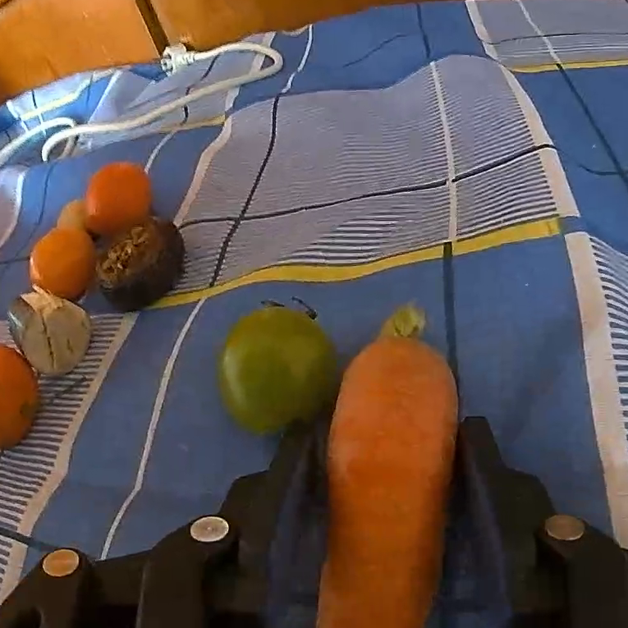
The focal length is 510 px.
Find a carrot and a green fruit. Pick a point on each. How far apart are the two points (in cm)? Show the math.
Carrot: at (397, 405), depth ≈ 10.5 cm
Green fruit: at (279, 360), depth ≈ 12.1 cm
Difference across the image ≈ 2.9 cm
Depth difference = 12.1 - 10.5 = 1.6 cm
Total distance = √(difference across the image² + depth difference²) = √(2.9² + 1.6²) = 3.3 cm
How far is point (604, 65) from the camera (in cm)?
24.4
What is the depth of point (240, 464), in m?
0.128
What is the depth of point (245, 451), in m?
0.131
